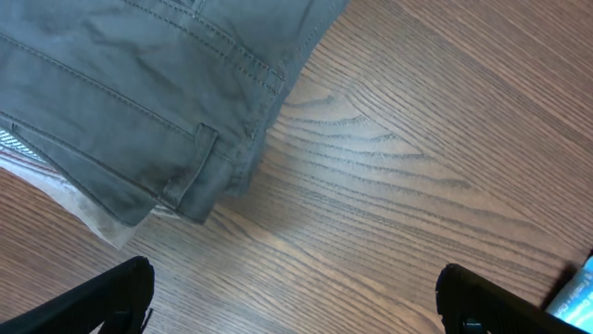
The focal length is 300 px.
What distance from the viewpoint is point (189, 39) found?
0.499 feet

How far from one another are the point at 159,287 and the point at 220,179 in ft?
0.483

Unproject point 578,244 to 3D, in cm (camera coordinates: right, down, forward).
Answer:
(27.2, 7.4, 28.8)

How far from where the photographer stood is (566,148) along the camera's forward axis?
0.898ft

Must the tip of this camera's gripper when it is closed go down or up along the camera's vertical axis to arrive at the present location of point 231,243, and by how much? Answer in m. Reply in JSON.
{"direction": "down", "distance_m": 0.029}

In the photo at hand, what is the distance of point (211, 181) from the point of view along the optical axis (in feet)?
0.515

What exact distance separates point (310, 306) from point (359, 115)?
0.171 metres

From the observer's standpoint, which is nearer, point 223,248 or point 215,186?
point 215,186

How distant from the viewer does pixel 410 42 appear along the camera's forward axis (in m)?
0.245

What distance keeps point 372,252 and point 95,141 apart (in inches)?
8.73

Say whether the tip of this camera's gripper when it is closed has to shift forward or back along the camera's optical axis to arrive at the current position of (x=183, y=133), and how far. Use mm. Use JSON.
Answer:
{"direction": "forward", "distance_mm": 61}

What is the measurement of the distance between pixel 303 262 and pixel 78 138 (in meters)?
0.184

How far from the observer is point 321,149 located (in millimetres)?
248

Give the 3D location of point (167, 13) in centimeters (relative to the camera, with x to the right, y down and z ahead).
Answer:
(-6.6, -7.8, 15.0)

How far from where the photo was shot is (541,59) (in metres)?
0.260

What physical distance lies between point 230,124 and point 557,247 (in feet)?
1.073

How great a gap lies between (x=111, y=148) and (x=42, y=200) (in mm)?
125

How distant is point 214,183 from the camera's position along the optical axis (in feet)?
0.517

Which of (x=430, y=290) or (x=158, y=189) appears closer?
(x=158, y=189)

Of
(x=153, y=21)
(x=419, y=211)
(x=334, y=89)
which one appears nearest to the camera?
(x=153, y=21)

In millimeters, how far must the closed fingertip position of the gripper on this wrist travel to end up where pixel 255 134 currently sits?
95

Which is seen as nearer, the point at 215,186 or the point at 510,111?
the point at 215,186

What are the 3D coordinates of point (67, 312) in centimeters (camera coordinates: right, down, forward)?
(-4.7, 3.0, 6.1)

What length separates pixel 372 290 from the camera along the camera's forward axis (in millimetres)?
269

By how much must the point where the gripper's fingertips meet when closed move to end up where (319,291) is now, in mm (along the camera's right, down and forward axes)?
(20, 75, 168)

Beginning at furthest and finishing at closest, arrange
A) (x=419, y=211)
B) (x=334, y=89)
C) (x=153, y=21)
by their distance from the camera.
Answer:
(x=419, y=211) → (x=334, y=89) → (x=153, y=21)

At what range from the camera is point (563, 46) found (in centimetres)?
26.1
